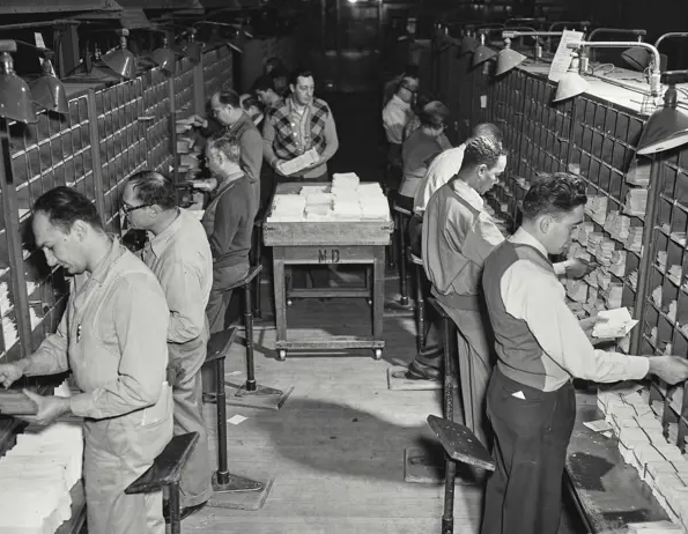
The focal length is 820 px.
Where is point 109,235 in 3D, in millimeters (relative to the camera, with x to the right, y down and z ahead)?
(-1006, -136, 3532)

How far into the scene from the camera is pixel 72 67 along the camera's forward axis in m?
6.57

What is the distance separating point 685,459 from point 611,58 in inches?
349

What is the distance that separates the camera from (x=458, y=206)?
5.05 metres

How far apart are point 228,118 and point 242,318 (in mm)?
1914

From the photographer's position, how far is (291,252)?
6864mm

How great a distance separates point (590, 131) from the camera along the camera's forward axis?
556 cm

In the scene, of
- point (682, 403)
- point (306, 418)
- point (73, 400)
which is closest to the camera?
point (73, 400)

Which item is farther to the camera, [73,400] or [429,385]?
[429,385]

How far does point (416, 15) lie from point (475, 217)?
2115 centimetres

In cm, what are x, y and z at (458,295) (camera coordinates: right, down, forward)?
(71, 18, 509)

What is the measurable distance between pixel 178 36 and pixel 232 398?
5.75 meters

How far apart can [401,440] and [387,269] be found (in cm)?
399

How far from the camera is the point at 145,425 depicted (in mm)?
3418

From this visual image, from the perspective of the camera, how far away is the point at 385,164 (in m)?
12.5

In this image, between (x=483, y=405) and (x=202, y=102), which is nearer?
(x=483, y=405)

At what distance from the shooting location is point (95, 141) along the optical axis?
5464 mm

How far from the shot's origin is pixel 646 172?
4.59 meters

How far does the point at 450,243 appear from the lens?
5.11 m

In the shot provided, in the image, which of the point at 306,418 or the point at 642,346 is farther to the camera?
the point at 306,418

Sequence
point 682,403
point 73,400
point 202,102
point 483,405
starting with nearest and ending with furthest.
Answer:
point 73,400 → point 682,403 → point 483,405 → point 202,102

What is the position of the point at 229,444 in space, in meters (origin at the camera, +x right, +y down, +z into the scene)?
(-0.79, 1.23, 5.70)

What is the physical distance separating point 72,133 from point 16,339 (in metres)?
1.57
